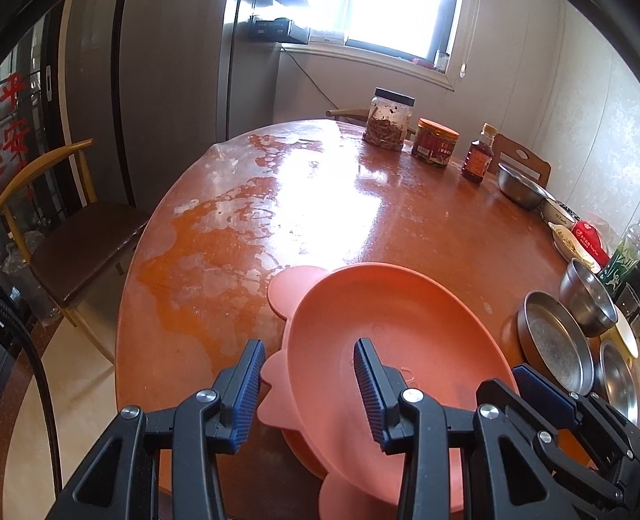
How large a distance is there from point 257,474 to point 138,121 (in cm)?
108.7

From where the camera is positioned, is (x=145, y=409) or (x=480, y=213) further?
(x=480, y=213)

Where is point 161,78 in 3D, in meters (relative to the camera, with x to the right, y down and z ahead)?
(-0.516, -0.622, 0.606)

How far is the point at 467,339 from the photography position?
0.480 ft

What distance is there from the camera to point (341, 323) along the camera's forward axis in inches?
5.80

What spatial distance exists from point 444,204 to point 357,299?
0.307m

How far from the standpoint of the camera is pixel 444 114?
3.791 ft

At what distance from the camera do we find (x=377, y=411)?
73mm

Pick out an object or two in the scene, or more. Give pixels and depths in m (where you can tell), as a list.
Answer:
- chair (78, 231)
- round brown table (400, 209): 0.332 m
- deep pink plate (391, 312): 0.161 m

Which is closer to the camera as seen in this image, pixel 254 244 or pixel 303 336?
pixel 303 336

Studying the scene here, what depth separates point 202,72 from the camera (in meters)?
0.602

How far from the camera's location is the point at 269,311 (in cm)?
17.8

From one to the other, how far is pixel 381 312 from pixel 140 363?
0.157m

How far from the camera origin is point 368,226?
0.284m

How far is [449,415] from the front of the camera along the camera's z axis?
67 millimetres

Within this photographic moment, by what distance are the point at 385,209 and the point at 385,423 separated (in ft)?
0.939

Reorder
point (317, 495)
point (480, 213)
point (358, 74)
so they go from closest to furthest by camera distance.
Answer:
point (317, 495), point (480, 213), point (358, 74)

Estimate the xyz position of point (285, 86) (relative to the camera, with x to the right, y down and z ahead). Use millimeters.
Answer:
(-169, -915, 1158)
